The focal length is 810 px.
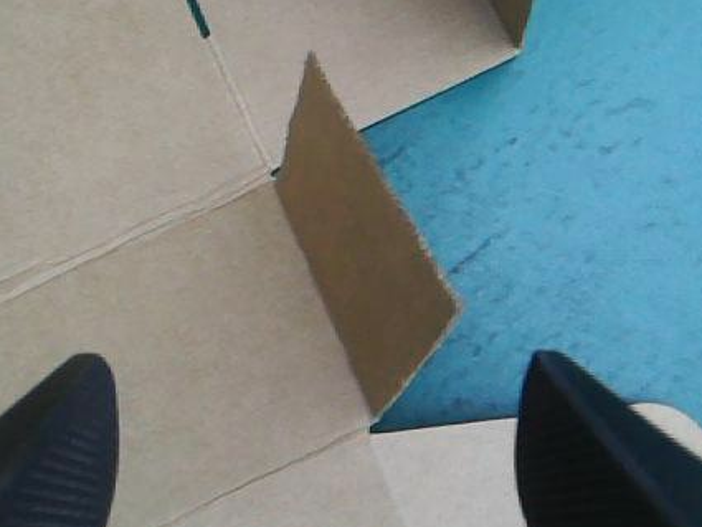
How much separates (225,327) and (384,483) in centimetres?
7.8

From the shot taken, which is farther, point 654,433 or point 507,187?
point 507,187

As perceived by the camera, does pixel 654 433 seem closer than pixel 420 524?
Yes

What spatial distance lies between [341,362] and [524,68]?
0.427 ft

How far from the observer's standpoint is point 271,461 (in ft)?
0.968

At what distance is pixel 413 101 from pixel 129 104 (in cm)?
11.2

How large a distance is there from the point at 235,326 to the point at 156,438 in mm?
49

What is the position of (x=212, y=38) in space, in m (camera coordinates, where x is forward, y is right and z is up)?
(0.316, -0.055, 0.089)

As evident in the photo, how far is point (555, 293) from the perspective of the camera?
0.299 m

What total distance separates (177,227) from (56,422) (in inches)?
8.48

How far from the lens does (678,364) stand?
294mm

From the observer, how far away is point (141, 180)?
311 mm

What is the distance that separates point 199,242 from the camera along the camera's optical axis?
0.307 meters

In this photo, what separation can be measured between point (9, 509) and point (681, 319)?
259mm

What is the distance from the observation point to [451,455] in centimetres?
29.3

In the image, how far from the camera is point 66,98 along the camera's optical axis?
0.316 m

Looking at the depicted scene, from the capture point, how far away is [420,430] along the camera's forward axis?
0.968ft

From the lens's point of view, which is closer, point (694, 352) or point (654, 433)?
point (654, 433)

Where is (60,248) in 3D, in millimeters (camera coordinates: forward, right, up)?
(309, -112, 6)

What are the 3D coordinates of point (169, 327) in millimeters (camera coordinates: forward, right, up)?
(303, -68, -24)

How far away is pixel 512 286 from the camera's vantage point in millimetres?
300
